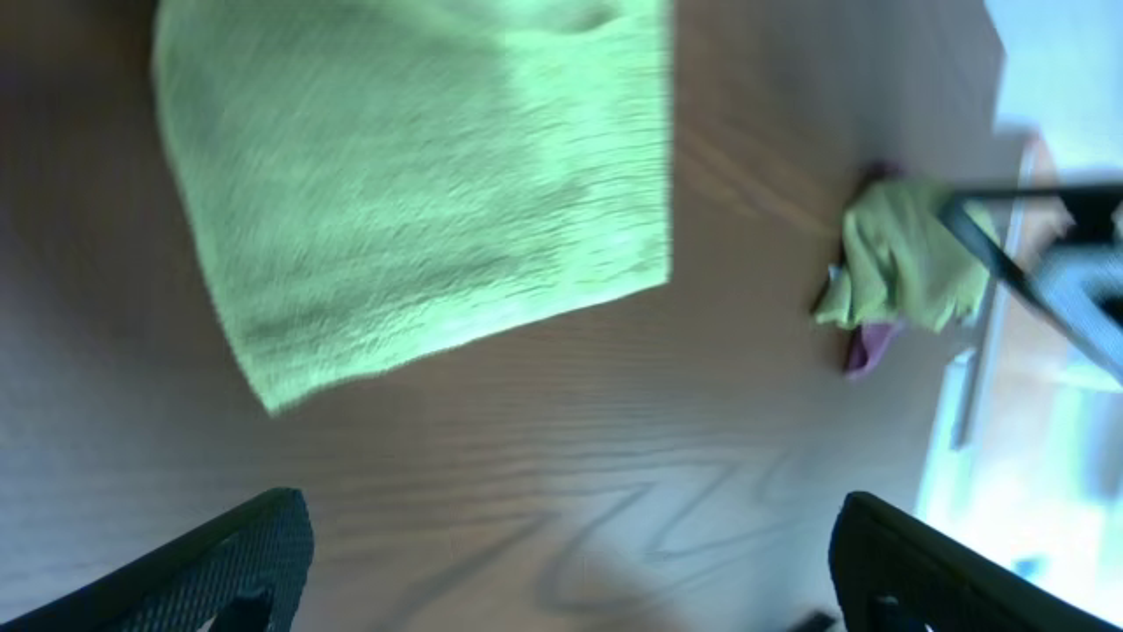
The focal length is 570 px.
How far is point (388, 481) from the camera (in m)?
0.23
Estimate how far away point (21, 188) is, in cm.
13.9
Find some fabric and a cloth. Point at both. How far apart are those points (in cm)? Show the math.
Fabric: pixel (909, 280), depth ≈ 49.5 cm
Cloth: pixel (418, 141), depth ≈ 20.8 cm
Gap across the image ≈ 35.7 cm
Depth gap = 49.5 - 20.8 = 28.7 cm
Straight-line distance = sqrt(gap across the image^2 + depth gap^2) = sqrt(35.7^2 + 28.7^2) = 45.8 cm
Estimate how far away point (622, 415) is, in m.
0.33
